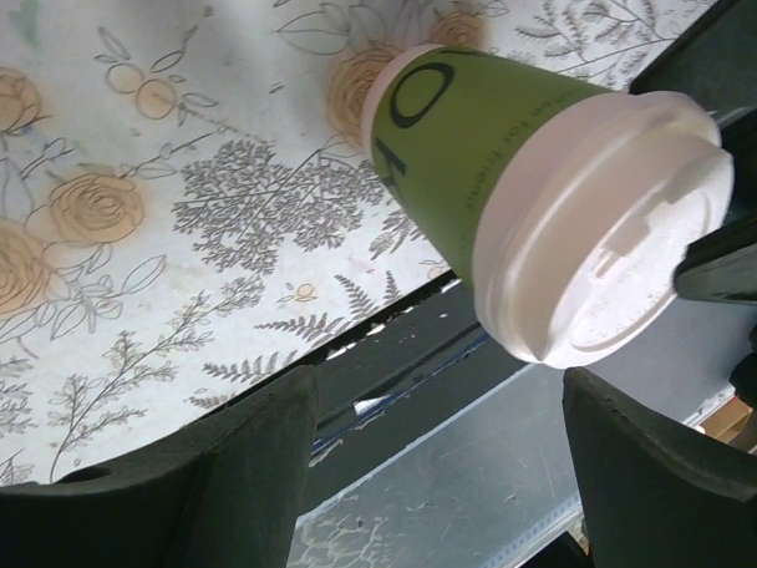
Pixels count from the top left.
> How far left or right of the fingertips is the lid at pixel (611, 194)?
4.0 cm to the right to line up with the lid at pixel (611, 194).
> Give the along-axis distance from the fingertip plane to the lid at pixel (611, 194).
1.8 cm or so.
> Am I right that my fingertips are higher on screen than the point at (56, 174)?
No.
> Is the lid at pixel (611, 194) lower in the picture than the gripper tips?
No.
